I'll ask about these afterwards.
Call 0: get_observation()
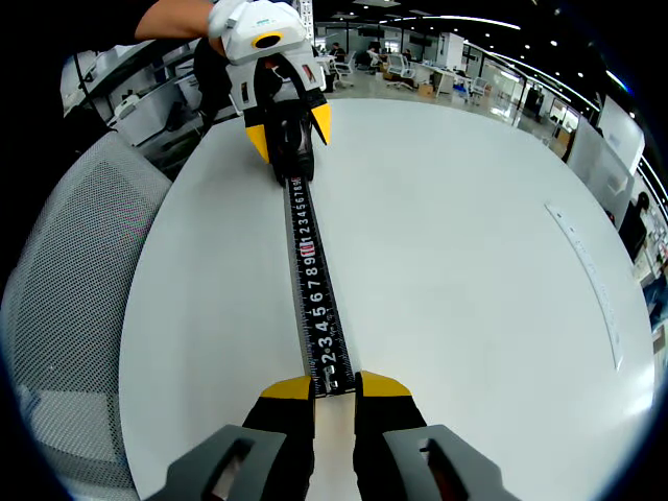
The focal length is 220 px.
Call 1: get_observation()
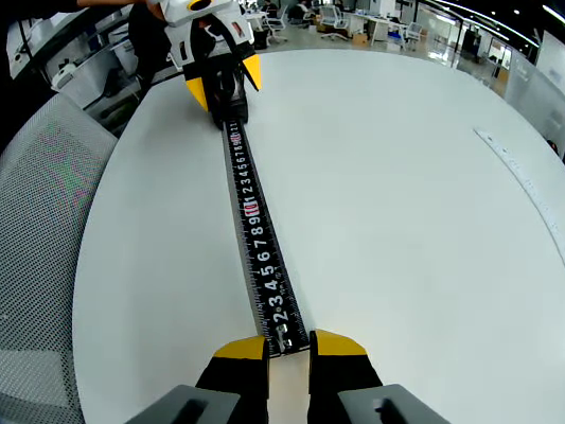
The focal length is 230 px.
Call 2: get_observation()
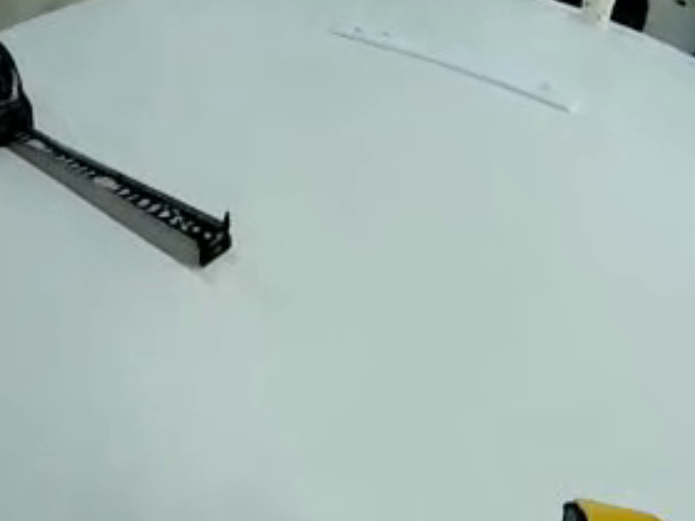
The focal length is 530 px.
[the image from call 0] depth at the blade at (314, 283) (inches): 5.8
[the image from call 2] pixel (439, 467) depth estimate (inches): 8.0
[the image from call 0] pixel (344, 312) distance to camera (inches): 5.8
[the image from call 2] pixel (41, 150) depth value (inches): 13.6
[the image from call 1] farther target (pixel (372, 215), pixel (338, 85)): pixel (338, 85)
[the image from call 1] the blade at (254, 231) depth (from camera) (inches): 6.3
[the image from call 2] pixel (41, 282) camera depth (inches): 10.0
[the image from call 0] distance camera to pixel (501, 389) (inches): 4.2
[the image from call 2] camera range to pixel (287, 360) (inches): 9.3
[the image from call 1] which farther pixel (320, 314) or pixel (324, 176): pixel (324, 176)
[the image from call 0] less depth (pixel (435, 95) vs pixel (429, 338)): pixel (429, 338)
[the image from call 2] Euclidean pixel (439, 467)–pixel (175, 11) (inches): 24.2
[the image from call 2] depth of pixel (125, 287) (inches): 10.1
